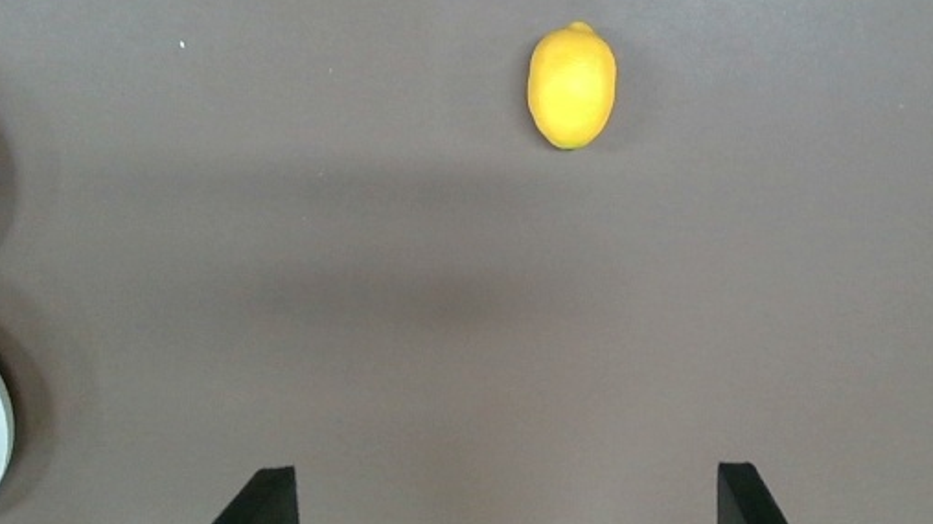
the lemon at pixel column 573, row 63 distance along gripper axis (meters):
0.34
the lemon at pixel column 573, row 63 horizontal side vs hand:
right
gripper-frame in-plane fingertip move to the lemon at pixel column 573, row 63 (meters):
right by 0.03 / up by 0.13
